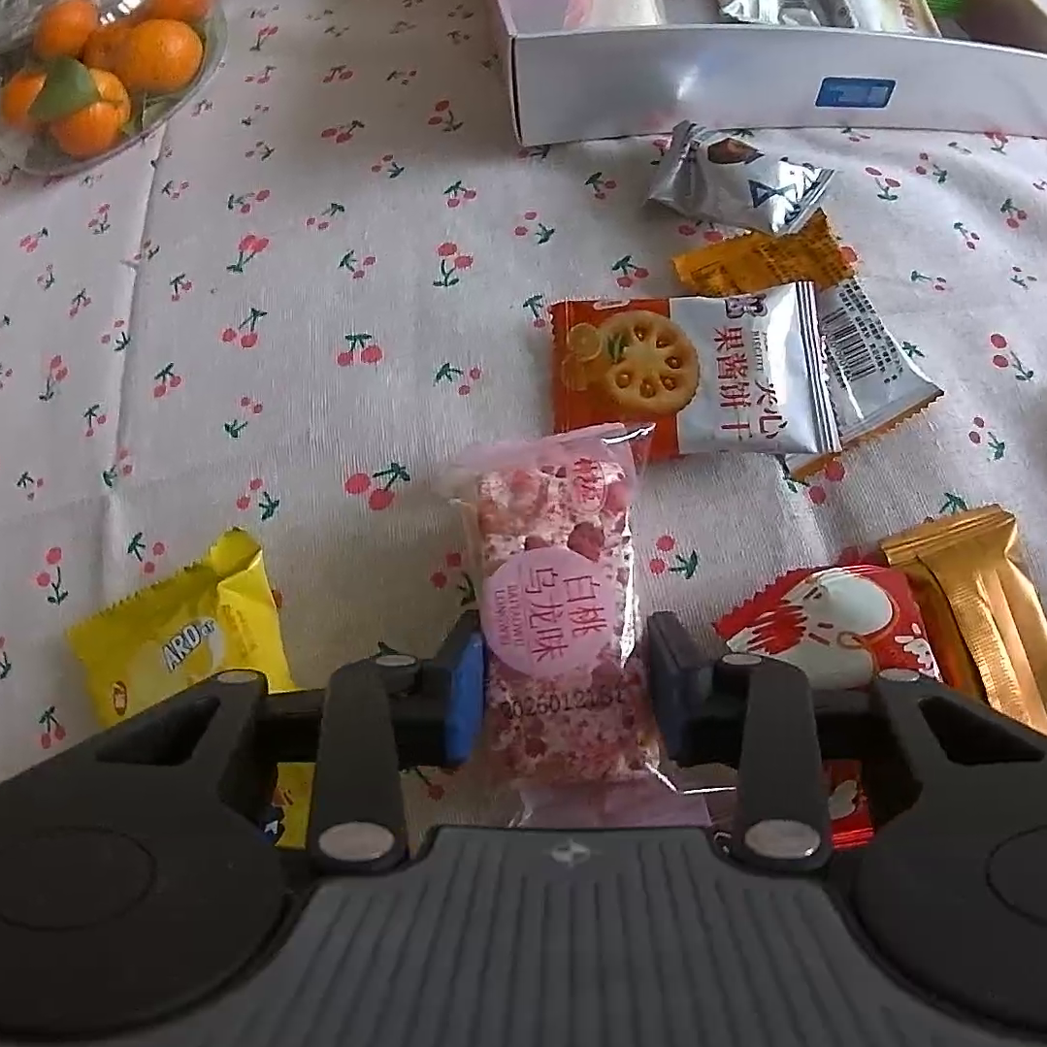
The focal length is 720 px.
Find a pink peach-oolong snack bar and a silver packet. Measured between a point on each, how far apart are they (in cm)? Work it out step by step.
Pink peach-oolong snack bar: pixel (560, 599), depth ≈ 13.8 cm
Silver packet: pixel (735, 181), depth ≈ 20.3 cm
Offset in the image plane ≈ 12.2 cm
Depth offset = 20.3 - 13.8 = 6.5 cm
Distance = sqrt(offset in the image plane^2 + depth offset^2) = sqrt(12.2^2 + 6.5^2) = 13.8 cm
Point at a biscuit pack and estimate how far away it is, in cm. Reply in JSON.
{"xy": [681, 376], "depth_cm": 18.0}
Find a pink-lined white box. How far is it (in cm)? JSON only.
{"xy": [798, 84], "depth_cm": 22.0}
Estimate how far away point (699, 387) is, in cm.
17.7
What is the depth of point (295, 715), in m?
0.088
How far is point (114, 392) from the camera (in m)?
0.204
